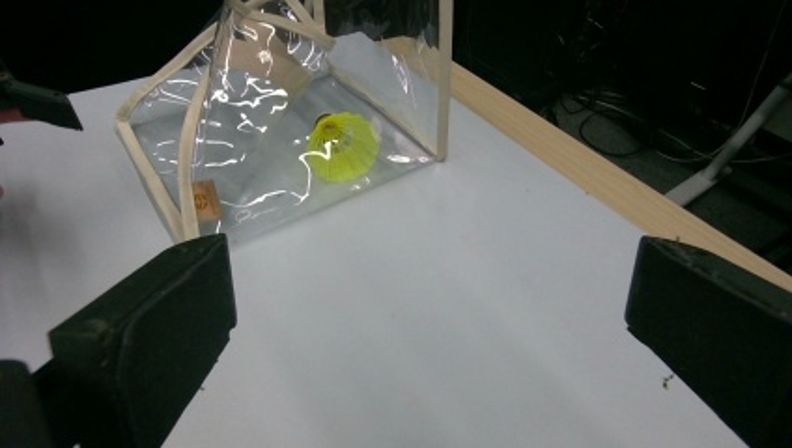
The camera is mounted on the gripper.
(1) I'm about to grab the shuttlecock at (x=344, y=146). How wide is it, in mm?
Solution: 66 millimeters.
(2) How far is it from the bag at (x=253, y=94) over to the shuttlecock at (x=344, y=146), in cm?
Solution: 9.1 centimeters.
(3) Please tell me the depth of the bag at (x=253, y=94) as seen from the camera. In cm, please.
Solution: 34.9 centimeters.
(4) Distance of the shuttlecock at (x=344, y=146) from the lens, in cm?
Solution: 38.1 centimeters.
